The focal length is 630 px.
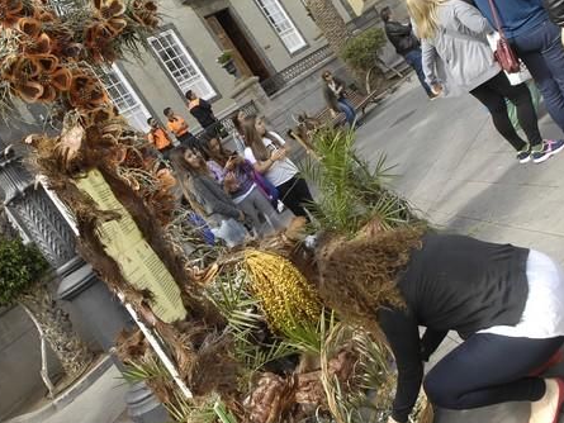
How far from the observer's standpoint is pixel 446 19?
5.49 metres

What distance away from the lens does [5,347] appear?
9.14 metres

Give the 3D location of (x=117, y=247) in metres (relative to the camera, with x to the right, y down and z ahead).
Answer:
(-0.73, 0.16, 2.74)

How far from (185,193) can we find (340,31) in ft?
45.0

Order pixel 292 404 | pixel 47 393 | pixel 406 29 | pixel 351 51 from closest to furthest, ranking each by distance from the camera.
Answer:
pixel 292 404, pixel 47 393, pixel 406 29, pixel 351 51

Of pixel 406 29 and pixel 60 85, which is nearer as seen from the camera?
pixel 60 85

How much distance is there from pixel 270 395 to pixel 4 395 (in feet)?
23.1

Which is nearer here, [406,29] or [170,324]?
[170,324]

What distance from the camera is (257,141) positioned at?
7.73m

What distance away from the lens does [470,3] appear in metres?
5.80

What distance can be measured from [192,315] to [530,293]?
1.53 meters

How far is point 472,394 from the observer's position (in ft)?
9.03

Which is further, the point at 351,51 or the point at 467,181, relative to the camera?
the point at 351,51

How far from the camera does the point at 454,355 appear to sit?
2775 millimetres

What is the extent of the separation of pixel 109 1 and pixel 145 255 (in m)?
1.41

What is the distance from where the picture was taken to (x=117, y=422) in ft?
20.0

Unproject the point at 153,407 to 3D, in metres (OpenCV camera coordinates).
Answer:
(-0.96, 1.46, 4.64)

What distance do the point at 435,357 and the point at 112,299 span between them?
2087 mm

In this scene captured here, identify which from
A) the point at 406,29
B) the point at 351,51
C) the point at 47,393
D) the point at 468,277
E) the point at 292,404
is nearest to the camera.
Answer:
the point at 468,277

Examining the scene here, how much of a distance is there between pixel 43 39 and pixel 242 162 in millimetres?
4570

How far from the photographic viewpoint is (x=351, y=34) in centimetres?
2028

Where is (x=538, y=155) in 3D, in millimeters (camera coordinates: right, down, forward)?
(2269, -503, 5796)

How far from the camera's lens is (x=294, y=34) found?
28859 millimetres
